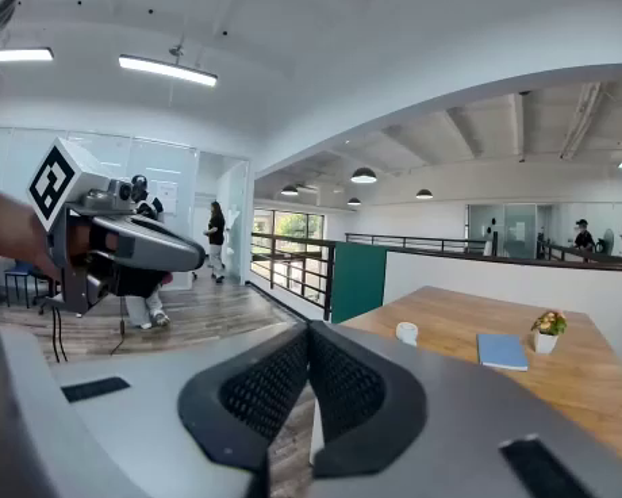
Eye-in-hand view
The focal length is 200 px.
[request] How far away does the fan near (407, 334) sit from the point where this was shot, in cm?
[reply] Its depth is about 63.2 centimetres.
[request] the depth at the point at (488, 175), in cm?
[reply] 456.9 centimetres.
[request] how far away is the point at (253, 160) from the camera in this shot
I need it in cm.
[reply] The depth is 363.6 centimetres.
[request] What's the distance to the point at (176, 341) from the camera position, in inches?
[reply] Estimated at 67.7 inches.
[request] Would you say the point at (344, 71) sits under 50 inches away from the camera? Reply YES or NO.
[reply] NO
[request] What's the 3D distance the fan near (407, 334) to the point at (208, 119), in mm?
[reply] ~4172 millimetres
